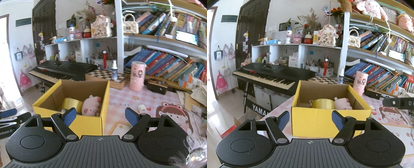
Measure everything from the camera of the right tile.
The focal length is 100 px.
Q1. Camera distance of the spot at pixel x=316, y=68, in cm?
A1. It's roughly 92.9 centimeters from the lens.

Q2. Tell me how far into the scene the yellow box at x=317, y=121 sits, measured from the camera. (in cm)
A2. Close to 24.9 centimeters.

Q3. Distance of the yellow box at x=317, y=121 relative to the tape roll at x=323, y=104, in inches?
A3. It's about 3.5 inches.

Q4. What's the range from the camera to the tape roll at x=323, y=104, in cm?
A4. 32.7 centimeters from the camera.

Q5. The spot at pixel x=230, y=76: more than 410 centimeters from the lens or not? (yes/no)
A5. No.

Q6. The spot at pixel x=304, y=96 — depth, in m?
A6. It's 0.449 meters away.

